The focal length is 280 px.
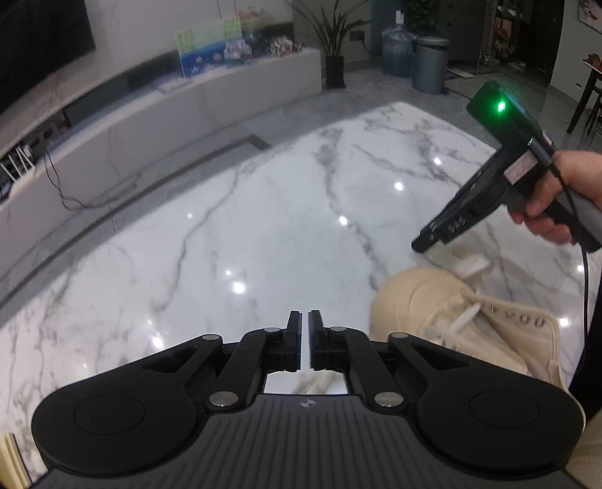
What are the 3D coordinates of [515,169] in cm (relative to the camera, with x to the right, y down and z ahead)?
(15.6, -6.1, 16.0)

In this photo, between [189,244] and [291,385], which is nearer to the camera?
[291,385]

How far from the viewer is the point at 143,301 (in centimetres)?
30.2

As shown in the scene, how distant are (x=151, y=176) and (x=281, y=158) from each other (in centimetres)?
103.4

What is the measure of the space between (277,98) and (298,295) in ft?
4.95

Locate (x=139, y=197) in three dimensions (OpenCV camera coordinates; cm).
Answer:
(-75.2, -24.1, 109.2)

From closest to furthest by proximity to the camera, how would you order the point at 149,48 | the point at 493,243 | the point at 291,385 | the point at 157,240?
the point at 291,385, the point at 493,243, the point at 157,240, the point at 149,48

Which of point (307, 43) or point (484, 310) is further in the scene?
point (307, 43)

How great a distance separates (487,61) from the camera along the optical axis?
8.254ft

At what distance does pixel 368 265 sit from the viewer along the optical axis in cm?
31.9

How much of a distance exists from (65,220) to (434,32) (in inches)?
117.25

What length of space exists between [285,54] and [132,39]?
2.894 ft

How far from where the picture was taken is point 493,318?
20.1 centimetres

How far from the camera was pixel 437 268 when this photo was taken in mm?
306

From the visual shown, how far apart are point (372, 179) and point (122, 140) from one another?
124.2 centimetres

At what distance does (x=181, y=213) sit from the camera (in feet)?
1.29

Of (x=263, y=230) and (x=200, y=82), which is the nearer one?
(x=263, y=230)

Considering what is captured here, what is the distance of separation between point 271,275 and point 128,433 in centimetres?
27.7

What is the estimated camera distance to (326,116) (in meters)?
1.40

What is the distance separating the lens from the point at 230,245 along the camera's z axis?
348 millimetres

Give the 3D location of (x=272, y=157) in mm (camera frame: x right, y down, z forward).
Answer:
(-59, -160, 464)

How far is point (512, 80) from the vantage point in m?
2.29

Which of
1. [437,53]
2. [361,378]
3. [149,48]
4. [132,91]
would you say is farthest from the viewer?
[437,53]
